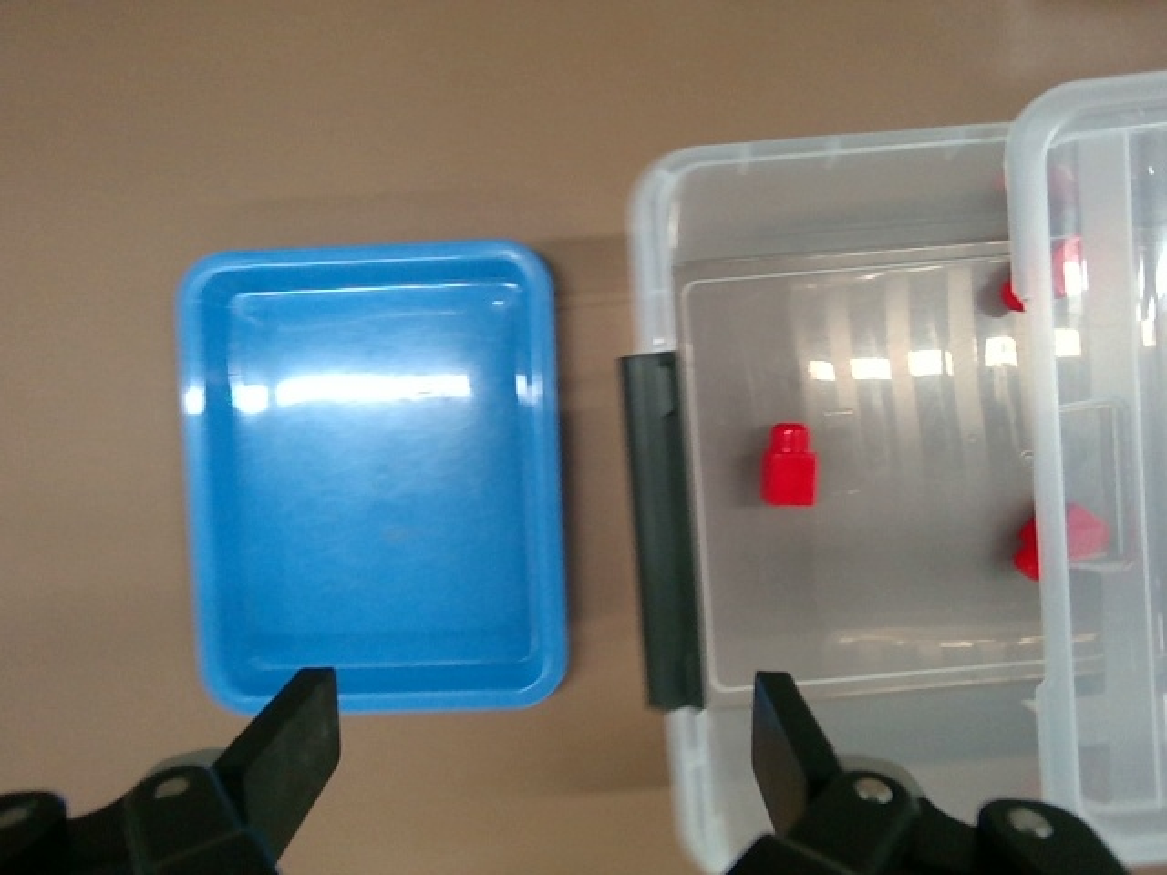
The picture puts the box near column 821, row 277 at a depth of 514 mm.
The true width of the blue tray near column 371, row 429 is 263 mm.
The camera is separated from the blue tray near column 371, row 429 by 523 mm.
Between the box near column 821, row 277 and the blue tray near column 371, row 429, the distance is 349 mm.
